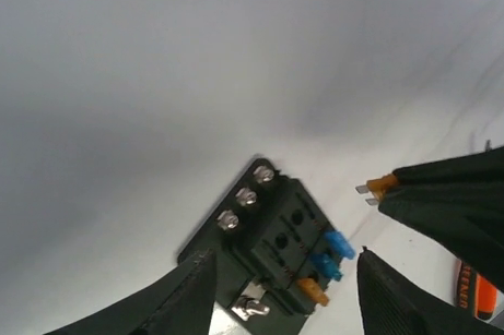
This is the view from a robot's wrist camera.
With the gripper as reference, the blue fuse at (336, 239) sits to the right.
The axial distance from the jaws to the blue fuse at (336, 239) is 2 inches.
